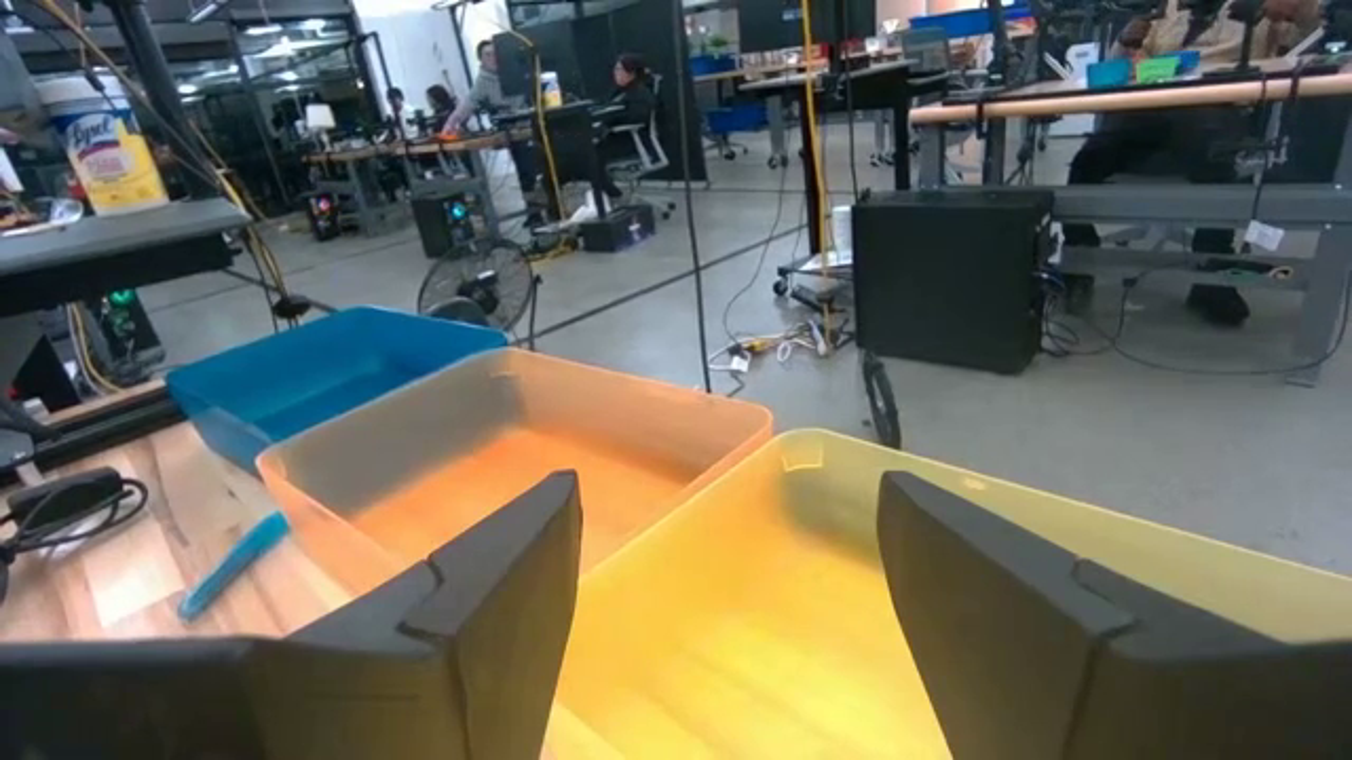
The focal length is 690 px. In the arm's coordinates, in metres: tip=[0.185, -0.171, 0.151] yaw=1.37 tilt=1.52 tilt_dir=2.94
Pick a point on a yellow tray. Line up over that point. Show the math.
Yellow tray: at (772, 613)
Spot straight below the gripper: below the picture
Gap right in the picture ≈ 0.017 m
Gap up in the picture ≈ 0.158 m
Picture right, in the arm's axes = (cos(yaw), sin(yaw)) = (cos(1.37), sin(1.37)) = (0.199, 0.980)
Picture up, in the arm's axes = (-sin(yaw), cos(yaw)) = (-0.980, 0.199)
Move = gap right × picture right + gap up × picture up = 0.017 × (0.199, 0.980) + 0.158 × (-0.980, 0.199) = (-0.151, 0.048) m
New position = tip + move = (0.185, -0.171) + (-0.151, 0.048) = (0.034, -0.123) m
Distance to move = √((-0.151)² + 0.048²) = 0.158 m
Lined up to begin with (within 0.02 m)? 0.158 ≥ 0.02, so no
